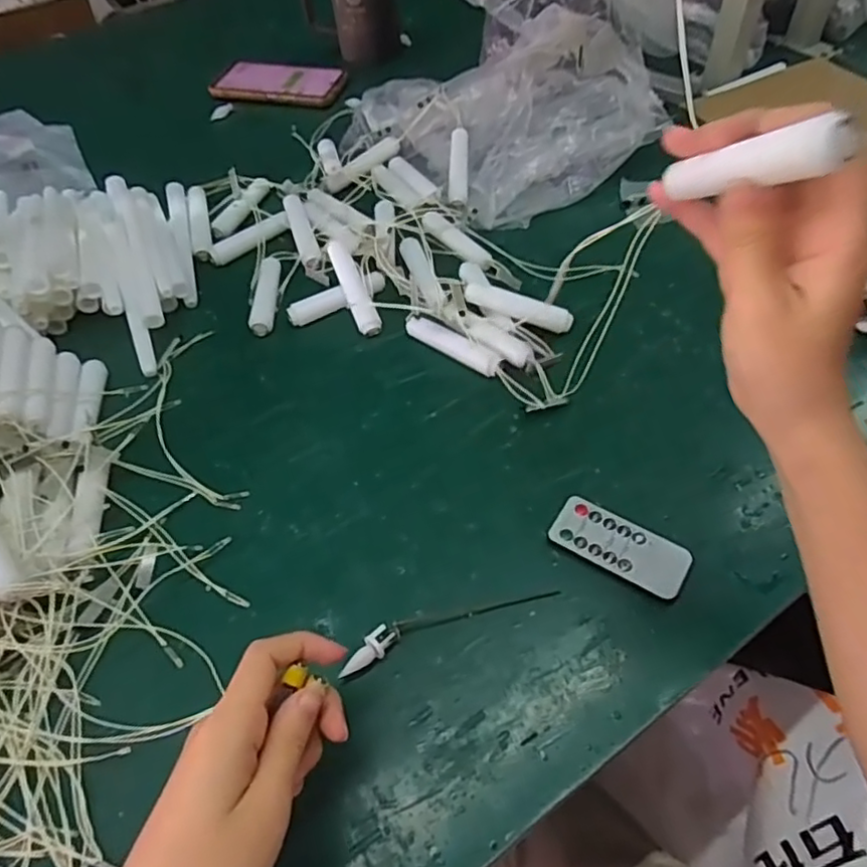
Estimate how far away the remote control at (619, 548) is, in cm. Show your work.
Opposite edges: (557, 515), (685, 579)
Actual span parallel to the image plane ≈ 9.1 cm
Span in the image = √((685 - 557)² + (579 - 515)²) = 143 px
Focal length ≈ 640 px
Distance = focal length × actual span / span in the image = 640 × 9.1 / 143 = 40.7 cm
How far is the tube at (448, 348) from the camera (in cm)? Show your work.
Opposite edges: (406, 321), (498, 368)
Actual span parallel to the image plane ≈ 8.3 cm
Span in the image = √((498 - 406)² + (368 - 321)²) = 103 px
Distance = focal length × actual span / span in the image = 640 × 8.3 / 103 = 51.6 cm
